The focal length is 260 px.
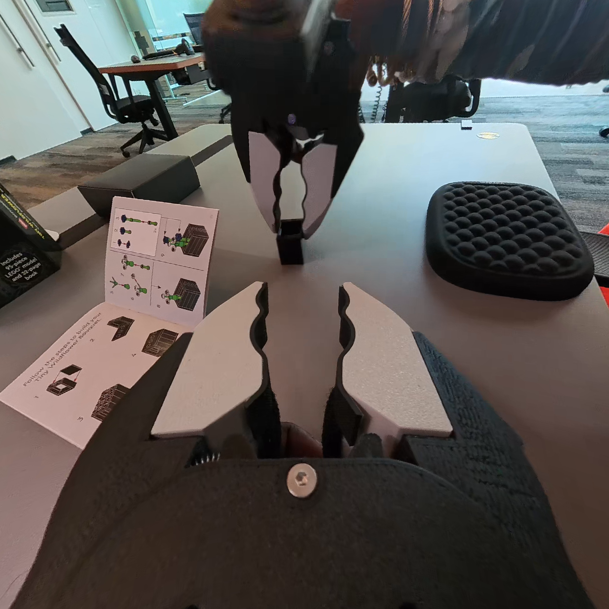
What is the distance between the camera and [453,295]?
220 mm

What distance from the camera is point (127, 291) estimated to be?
0.241 meters

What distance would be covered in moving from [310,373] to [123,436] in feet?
0.437

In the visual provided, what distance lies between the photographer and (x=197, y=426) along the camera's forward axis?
0.206 feet

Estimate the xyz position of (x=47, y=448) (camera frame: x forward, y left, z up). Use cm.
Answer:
(16.6, 16.7, -9.3)

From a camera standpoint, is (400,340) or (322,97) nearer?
(400,340)

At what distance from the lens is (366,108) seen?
117.65 inches

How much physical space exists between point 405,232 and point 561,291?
0.469 ft

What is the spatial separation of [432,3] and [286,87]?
163 millimetres

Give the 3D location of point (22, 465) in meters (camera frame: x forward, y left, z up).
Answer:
(0.160, 0.177, -0.101)

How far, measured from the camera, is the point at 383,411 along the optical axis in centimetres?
6.6

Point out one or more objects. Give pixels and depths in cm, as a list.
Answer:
- flat black case (141,184): 33.2 cm
- grey table (438,324): 20.2 cm
- open instruction booklet (158,260): 22.3 cm
- small black hollow lego box (290,245): 25.3 cm
- black product box (23,263): 27.3 cm

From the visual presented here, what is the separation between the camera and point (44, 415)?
0.181 m

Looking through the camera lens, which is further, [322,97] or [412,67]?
[412,67]

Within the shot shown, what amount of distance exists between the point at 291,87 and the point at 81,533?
148 millimetres

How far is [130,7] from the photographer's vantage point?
12.475 ft

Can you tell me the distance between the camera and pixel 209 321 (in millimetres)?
98

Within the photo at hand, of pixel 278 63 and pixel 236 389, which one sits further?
pixel 278 63
